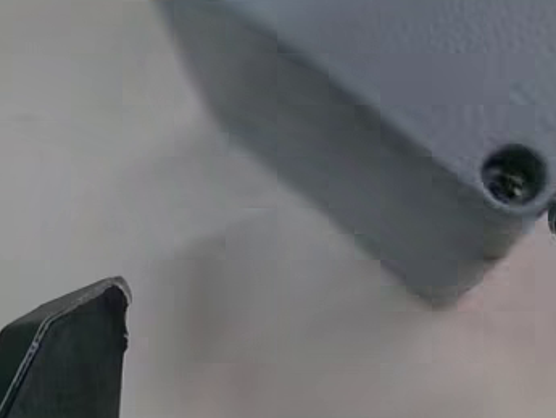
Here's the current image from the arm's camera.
the surface at (363,146)/the surface at (377,242) farther from lens:
the surface at (377,242)
the surface at (495,378) depth from viewpoint:
12.1 cm
more distant: the surface at (463,388) or the surface at (432,73):
the surface at (463,388)
the surface at (437,325) depth value:
12.9 cm
depth reading for the surface at (145,263):
13.6 cm
3D dist the surface at (363,146) to the surface at (495,378):
5.9 cm
range the surface at (377,242) to the surface at (145,263):
5.0 cm
